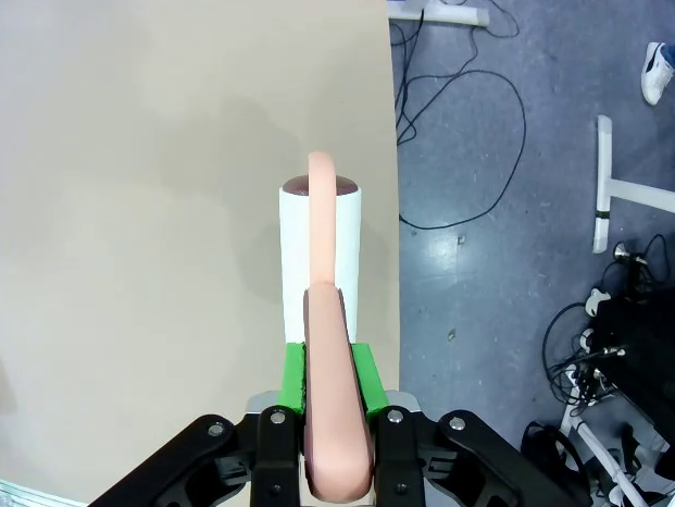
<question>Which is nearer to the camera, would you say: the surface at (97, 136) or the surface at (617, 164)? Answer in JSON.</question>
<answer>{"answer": "surface at (97, 136)"}</answer>
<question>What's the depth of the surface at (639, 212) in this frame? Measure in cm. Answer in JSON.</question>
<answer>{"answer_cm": 113.8}</answer>
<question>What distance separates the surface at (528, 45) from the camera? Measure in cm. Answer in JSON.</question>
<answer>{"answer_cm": 99.4}</answer>
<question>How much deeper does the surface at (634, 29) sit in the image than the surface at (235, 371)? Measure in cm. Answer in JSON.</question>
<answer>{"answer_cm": 65.1}</answer>
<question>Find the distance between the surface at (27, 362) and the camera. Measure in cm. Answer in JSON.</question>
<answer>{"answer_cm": 31.4}</answer>
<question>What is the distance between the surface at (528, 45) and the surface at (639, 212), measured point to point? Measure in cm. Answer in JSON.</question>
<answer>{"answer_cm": 72.8}</answer>
